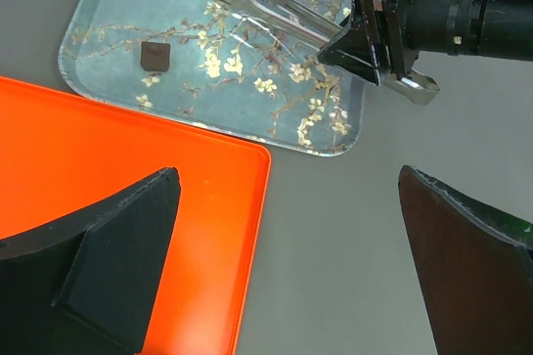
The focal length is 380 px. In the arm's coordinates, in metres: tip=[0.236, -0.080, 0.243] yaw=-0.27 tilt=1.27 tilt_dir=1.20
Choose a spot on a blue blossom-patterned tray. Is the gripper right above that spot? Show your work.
Blue blossom-patterned tray: at (240, 79)
Where the gripper would land: (217, 235)
Offset right in the picture: about 0.011 m
Offset up in the picture: about 0.159 m
Picture right, in the arm's axes = (cos(yaw), sin(yaw)) = (cos(-0.27), sin(-0.27)) = (0.964, -0.267)
Picture up, in the arm's axes = (-sin(yaw), cos(yaw)) = (0.267, 0.964)
Move = offset right * picture right + offset up * picture up = 0.011 * (0.964, -0.267) + 0.159 * (0.267, 0.964) = (0.053, 0.150) m
New position = tip + move = (0.236, -0.080) + (0.053, 0.150) = (0.289, 0.070) m
Distance to move = sqrt(0.053^2 + 0.150^2) = 0.159 m
Lined up (within 0.02 m)? 0.159 >= 0.02, so no
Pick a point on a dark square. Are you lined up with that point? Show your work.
Dark square: at (155, 53)
Where the gripper would land: (217, 235)
Offset right in the picture: about -0.075 m
Offset up in the picture: about 0.165 m
Picture right, in the arm's axes = (cos(yaw), sin(yaw)) = (cos(-0.27), sin(-0.27)) = (0.964, -0.267)
Picture up, in the arm's axes = (-sin(yaw), cos(yaw)) = (0.267, 0.964)
Move = offset right * picture right + offset up * picture up = -0.075 * (0.964, -0.267) + 0.165 * (0.267, 0.964) = (-0.028, 0.179) m
New position = tip + move = (0.236, -0.080) + (-0.028, 0.179) = (0.208, 0.099) m
Distance to move = sqrt((-0.028)^2 + 0.179^2) = 0.181 m
Lined up (within 0.02 m)? 0.181 >= 0.02, so no
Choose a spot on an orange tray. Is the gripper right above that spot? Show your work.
Orange tray: at (75, 150)
Where the gripper would land: (217, 235)
Offset right in the picture: about -0.131 m
Offset up in the picture: about 0.068 m
Picture right, in the arm's axes = (cos(yaw), sin(yaw)) = (cos(-0.27), sin(-0.27)) = (0.964, -0.267)
Picture up, in the arm's axes = (-sin(yaw), cos(yaw)) = (0.267, 0.964)
Move = offset right * picture right + offset up * picture up = -0.131 * (0.964, -0.267) + 0.068 * (0.267, 0.964) = (-0.108, 0.101) m
New position = tip + move = (0.236, -0.080) + (-0.108, 0.101) = (0.128, 0.021) m
Distance to move = sqrt((-0.108)^2 + 0.101^2) = 0.148 m
Lined up (within 0.02 m)? 0.148 >= 0.02, so no
